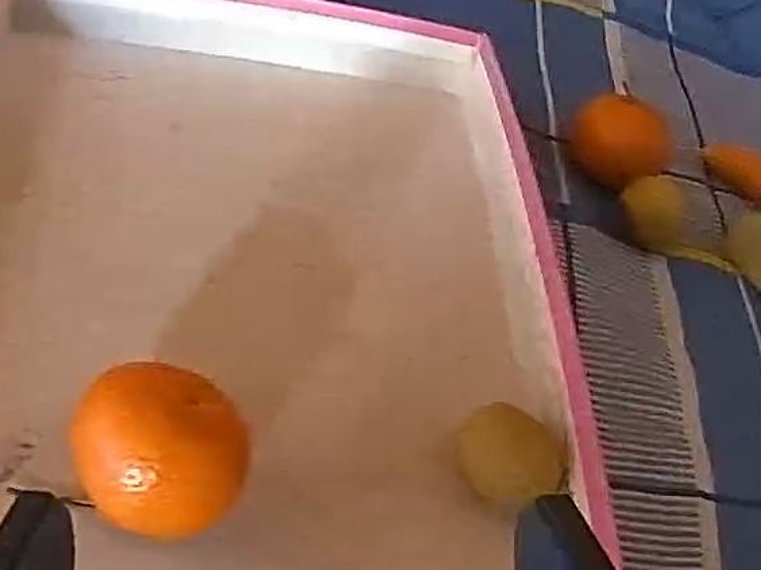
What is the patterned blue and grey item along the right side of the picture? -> a checked cloth
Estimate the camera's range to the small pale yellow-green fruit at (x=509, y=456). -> 19.3 centimetres
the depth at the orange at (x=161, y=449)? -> 16.7 centimetres
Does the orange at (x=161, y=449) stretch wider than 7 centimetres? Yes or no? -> No
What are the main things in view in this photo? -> oranges, small yellowish fruits, a tray, patterned cloth, gripper tips
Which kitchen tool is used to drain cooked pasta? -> a colander
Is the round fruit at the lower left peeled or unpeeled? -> unpeeled
